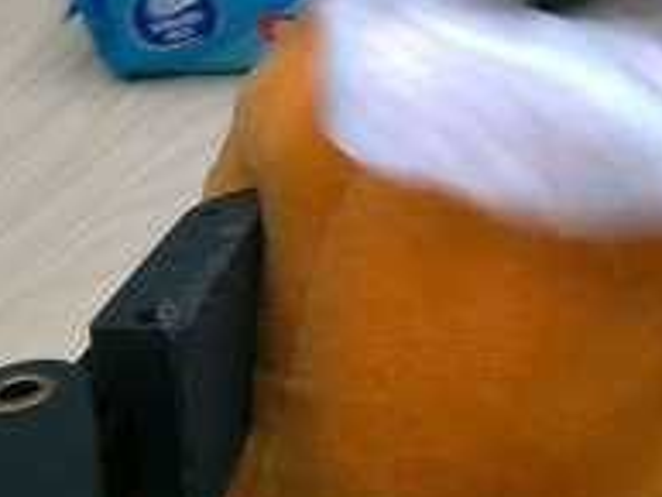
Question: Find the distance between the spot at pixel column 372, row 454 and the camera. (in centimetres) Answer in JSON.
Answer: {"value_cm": 7.9}

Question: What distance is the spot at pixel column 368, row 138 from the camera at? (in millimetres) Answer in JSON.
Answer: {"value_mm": 86}

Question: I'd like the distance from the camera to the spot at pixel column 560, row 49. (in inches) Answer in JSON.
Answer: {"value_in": 3.4}

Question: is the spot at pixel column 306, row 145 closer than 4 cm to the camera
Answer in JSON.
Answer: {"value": false}

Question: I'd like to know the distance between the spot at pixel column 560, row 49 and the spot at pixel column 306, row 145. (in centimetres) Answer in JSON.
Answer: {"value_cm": 3.3}

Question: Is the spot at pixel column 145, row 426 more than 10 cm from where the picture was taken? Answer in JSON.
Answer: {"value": false}

